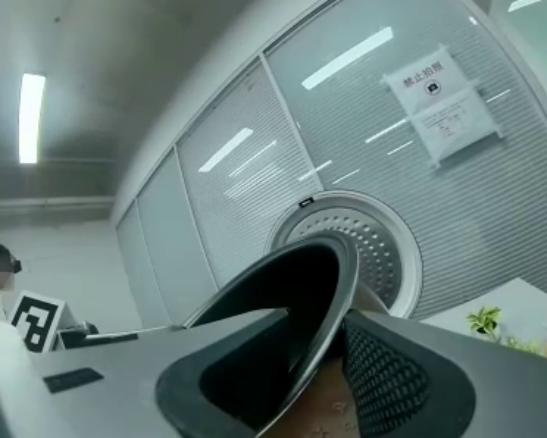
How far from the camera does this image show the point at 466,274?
726 mm

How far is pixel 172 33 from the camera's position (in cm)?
173.2

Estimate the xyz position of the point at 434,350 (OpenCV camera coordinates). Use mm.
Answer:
(52, 46, 57)

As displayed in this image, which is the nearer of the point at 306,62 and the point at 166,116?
the point at 306,62

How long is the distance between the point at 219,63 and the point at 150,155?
1.231 m

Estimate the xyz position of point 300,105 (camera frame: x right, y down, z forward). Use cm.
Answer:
(13.5, -62.9, 112.8)

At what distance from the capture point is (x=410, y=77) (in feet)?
2.487

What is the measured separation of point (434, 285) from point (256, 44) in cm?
178.6

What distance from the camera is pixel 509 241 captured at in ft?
1.984

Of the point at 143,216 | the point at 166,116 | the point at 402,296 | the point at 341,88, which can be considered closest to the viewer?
the point at 402,296

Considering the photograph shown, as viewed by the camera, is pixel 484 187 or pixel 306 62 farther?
pixel 306 62

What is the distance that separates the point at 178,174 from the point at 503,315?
219.6cm

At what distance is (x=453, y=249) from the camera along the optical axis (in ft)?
2.480

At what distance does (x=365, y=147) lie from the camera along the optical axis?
94.4cm

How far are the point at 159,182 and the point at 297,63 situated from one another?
172.0cm

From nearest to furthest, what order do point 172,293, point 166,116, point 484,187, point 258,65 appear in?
point 484,187 → point 258,65 → point 166,116 → point 172,293

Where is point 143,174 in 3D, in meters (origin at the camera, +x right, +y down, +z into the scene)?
(-1.454, -0.470, 2.336)

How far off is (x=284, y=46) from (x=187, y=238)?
1.636 meters

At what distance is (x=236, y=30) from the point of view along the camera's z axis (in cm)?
138.0

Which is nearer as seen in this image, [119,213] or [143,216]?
[143,216]

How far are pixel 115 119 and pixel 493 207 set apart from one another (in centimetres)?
373.0

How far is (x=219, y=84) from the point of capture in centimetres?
150.1

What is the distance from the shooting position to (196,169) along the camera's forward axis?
5.728 ft
